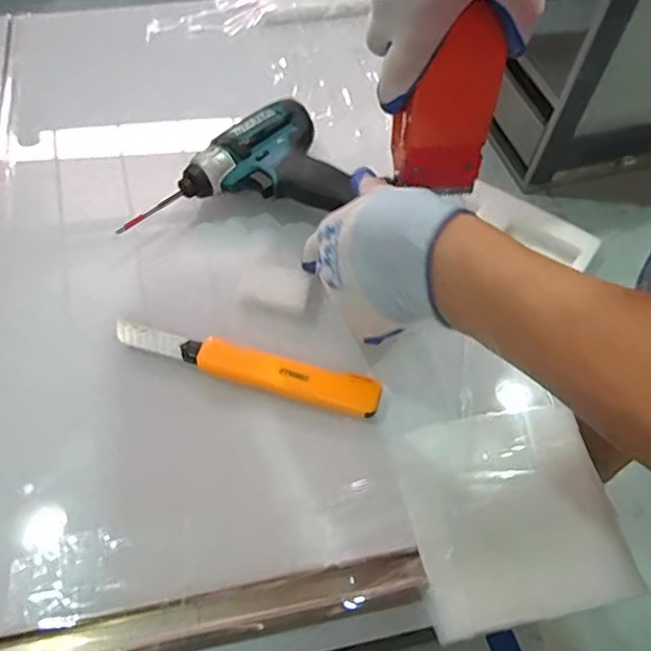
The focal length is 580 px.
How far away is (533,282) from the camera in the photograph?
0.947 feet

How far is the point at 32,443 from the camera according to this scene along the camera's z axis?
42.7 cm

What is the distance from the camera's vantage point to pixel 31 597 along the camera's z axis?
0.371 m

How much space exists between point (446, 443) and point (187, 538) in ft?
0.636

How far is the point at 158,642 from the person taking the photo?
360 mm

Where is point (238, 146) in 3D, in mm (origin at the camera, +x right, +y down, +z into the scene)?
(-79, -163, 528)

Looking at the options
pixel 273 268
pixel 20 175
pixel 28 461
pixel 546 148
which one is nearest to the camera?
pixel 28 461

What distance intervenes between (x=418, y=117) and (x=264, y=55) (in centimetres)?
35.6

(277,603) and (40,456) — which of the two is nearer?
(277,603)

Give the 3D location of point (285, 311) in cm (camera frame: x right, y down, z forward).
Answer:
(-3.3, -1.1, 48.0)

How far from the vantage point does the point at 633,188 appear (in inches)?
55.52

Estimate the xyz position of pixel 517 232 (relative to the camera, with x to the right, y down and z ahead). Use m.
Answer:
(0.415, -0.200, 1.253)

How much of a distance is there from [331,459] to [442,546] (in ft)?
0.317

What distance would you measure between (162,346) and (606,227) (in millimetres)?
1178

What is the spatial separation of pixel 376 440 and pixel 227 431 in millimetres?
113

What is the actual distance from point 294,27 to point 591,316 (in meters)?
0.582

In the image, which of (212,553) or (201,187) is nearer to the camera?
(212,553)

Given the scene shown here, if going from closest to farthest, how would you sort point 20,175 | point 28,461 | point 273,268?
point 28,461, point 273,268, point 20,175

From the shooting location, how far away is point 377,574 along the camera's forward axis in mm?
388

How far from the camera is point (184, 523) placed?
406 mm

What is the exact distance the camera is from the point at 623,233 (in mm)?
1311

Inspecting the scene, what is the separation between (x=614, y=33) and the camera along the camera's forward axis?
1038 millimetres

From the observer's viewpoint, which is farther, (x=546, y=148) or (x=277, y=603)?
(x=546, y=148)
